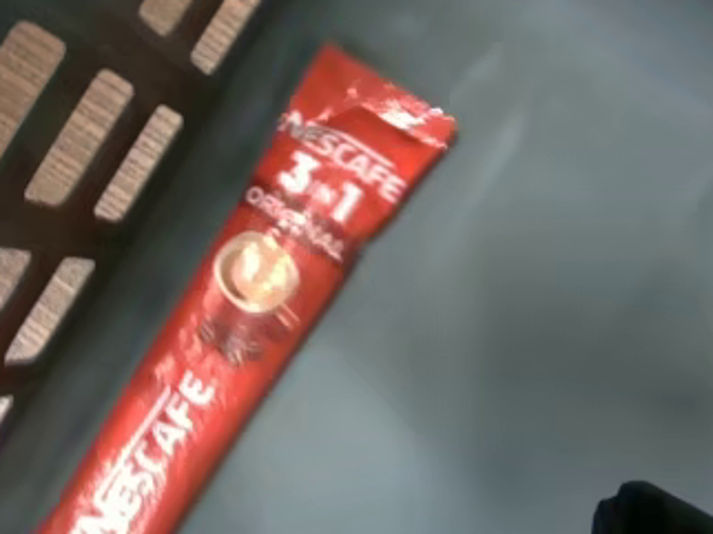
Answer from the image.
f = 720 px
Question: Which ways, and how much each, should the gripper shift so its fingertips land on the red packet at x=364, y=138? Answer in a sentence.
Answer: The move is 0.8 inches to the right, 1.1 inches up and 3.1 inches forward.

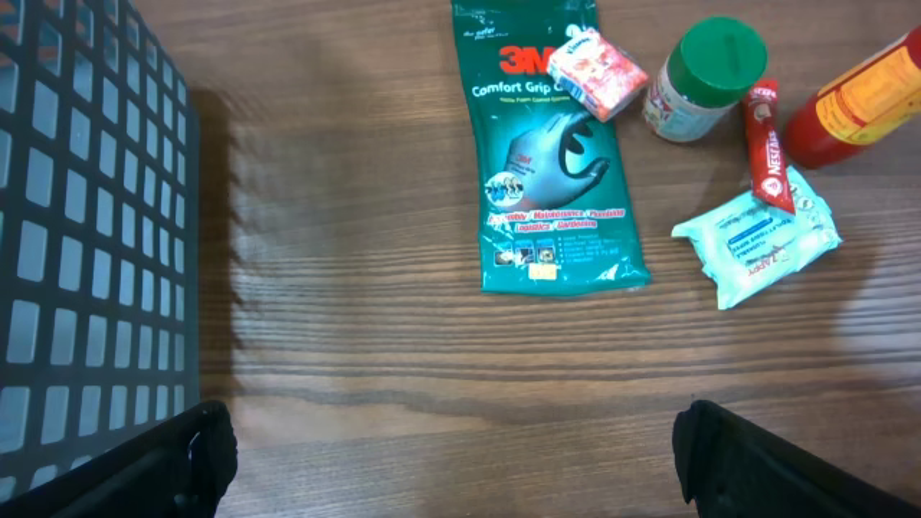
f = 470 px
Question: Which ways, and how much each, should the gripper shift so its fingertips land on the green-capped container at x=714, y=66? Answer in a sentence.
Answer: The move is 7.4 inches to the right, 1.9 inches up and 12.0 inches forward.

